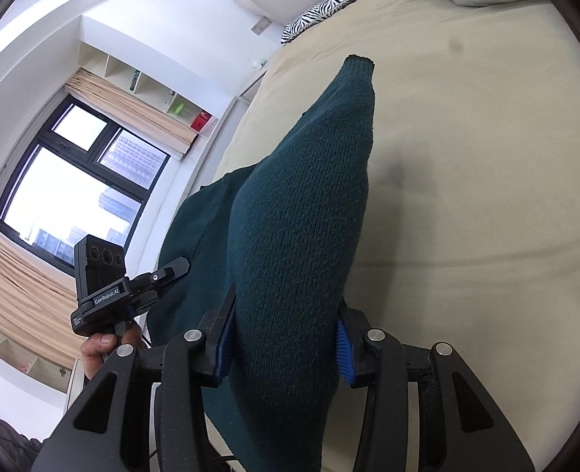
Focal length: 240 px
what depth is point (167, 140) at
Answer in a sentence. Point (167, 140) appears at a camera distance of 215.3 cm.
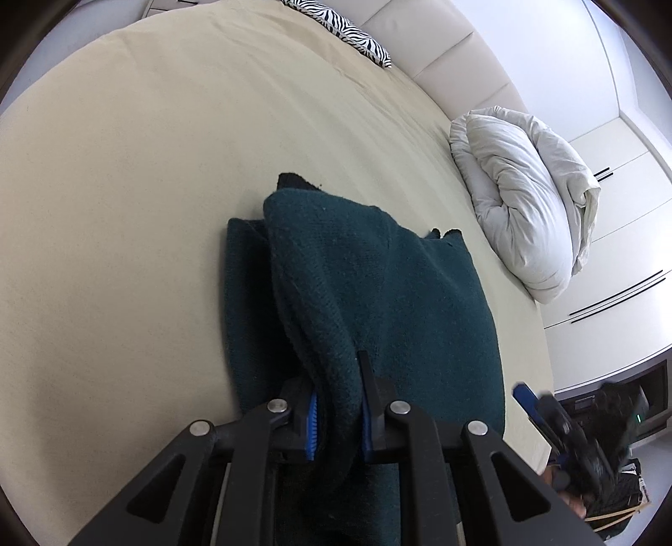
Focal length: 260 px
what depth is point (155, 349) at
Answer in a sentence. Point (155, 349) appears at a camera distance of 8.7 cm.
